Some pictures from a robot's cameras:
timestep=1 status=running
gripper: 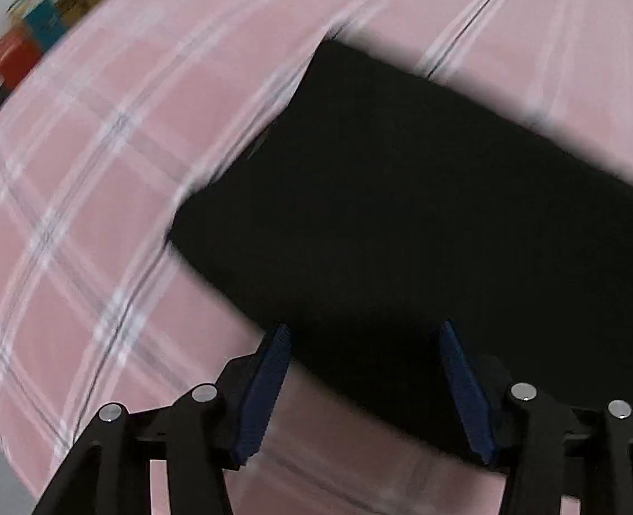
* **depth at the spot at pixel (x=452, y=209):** 15.7 cm
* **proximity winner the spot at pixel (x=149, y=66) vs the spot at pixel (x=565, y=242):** the spot at pixel (x=565, y=242)
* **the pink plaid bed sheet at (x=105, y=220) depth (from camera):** 17.1 cm
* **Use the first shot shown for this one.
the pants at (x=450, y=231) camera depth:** 15.4 cm
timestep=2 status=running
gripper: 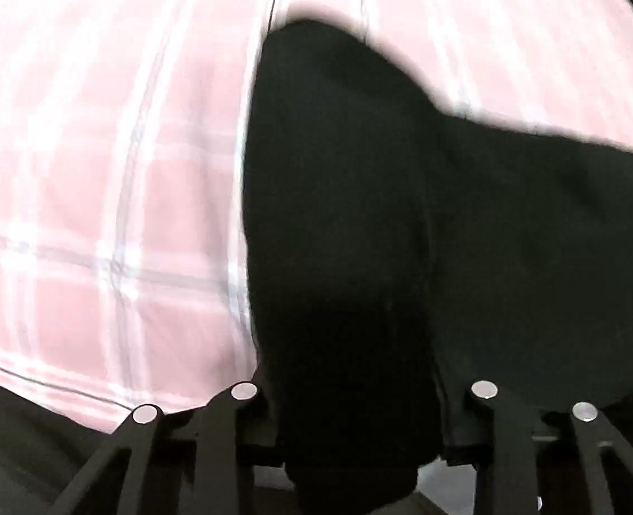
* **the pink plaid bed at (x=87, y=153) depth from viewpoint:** 15.5 cm
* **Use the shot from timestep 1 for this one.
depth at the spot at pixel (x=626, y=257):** 14.1 cm
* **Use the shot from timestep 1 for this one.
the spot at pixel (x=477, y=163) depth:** 16.5 cm
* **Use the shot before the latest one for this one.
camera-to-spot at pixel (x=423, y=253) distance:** 15.2 cm
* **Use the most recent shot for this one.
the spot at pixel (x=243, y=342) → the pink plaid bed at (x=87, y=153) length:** 13.4 cm
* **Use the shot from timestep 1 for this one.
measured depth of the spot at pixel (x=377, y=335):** 14.4 cm
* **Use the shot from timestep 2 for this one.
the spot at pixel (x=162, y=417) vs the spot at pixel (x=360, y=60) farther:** the spot at pixel (x=360, y=60)
